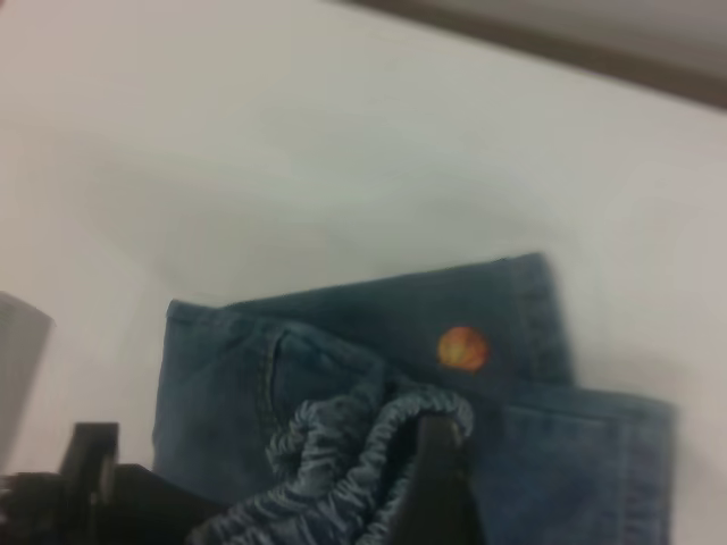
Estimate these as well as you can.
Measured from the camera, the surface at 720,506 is 30.2 cm away.
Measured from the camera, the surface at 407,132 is 41.2 cm away.
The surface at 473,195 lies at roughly 38.4 cm from the camera.
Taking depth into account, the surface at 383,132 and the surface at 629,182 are 14.6 cm apart.
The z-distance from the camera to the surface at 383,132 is 42.0 cm.
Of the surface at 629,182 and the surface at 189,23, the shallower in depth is the surface at 629,182.
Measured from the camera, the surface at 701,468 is 30.6 cm away.
